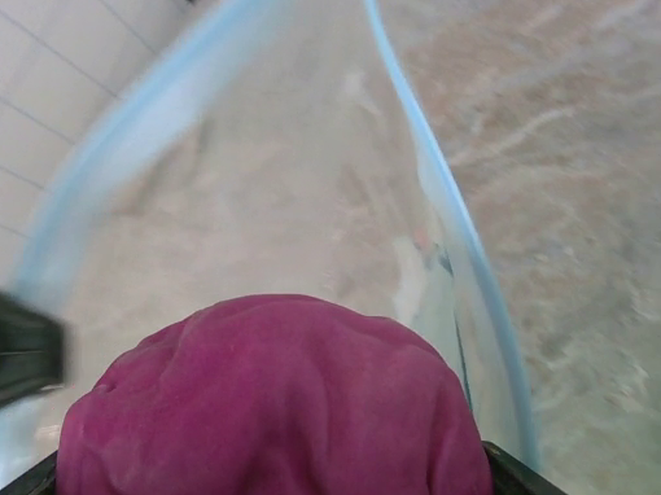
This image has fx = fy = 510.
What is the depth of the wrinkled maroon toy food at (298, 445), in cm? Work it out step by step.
True span ≈ 6.6 cm
Edges: (60, 445), (481, 445)
Span in the image = 481 - 60 = 421 px
Depth = focal length × true span / span in the image = 510 × 6.6 / 421 = 8.0 cm
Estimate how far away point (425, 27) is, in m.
0.43
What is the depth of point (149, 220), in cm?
56.0
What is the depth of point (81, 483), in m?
0.07
